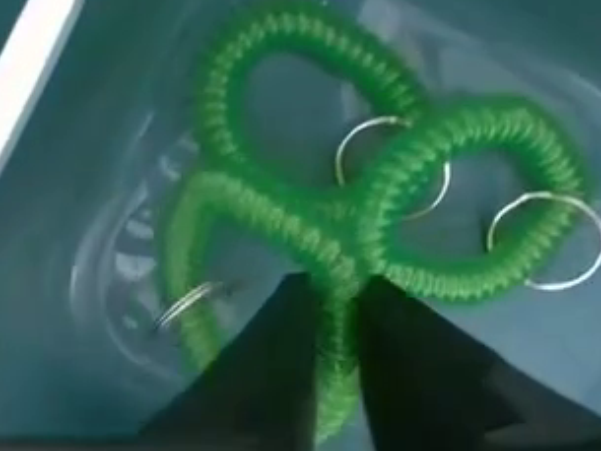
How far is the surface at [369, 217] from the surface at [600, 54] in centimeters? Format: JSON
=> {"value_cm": 6.0}
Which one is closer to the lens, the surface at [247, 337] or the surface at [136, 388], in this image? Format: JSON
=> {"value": "surface at [247, 337]"}
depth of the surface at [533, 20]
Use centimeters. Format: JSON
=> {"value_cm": 13.1}
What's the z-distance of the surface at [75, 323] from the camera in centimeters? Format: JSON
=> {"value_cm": 13.8}
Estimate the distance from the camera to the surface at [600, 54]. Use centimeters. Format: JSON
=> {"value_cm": 13.2}
